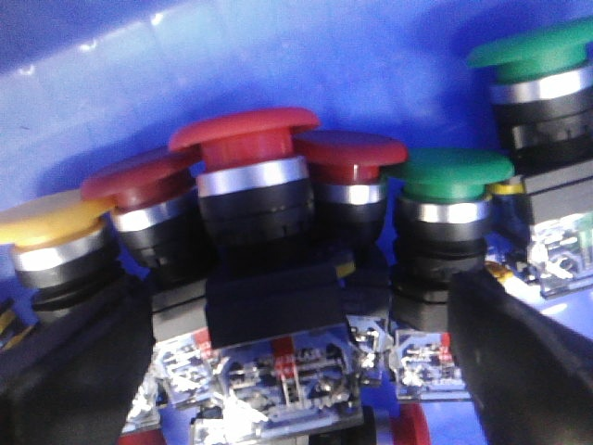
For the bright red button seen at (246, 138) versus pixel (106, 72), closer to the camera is the bright red button seen at (246, 138).
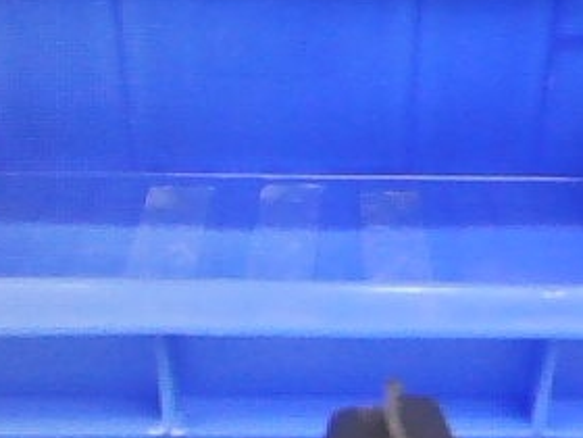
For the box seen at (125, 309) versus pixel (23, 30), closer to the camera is the box seen at (125, 309).
